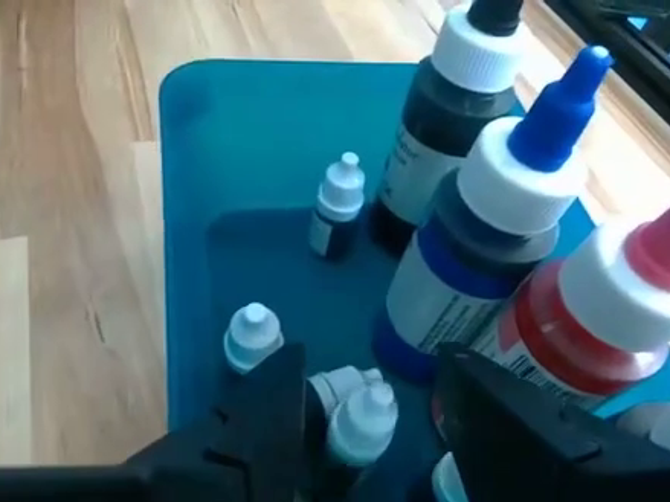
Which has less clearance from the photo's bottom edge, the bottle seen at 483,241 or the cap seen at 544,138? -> the bottle
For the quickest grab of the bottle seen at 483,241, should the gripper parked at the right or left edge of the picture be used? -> right
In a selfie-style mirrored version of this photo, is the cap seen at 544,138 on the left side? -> yes
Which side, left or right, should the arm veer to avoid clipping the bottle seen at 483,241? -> left
